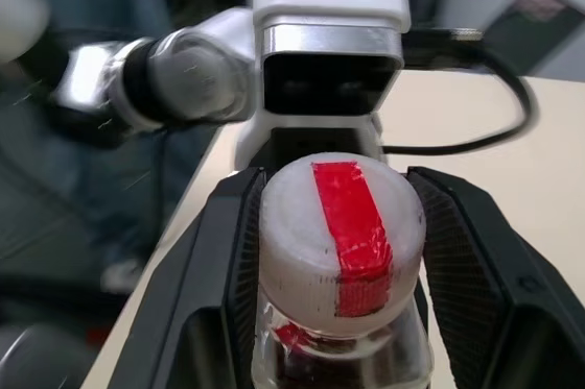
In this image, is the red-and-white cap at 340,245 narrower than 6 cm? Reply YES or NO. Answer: YES
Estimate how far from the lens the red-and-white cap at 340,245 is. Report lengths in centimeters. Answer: 7.9 cm
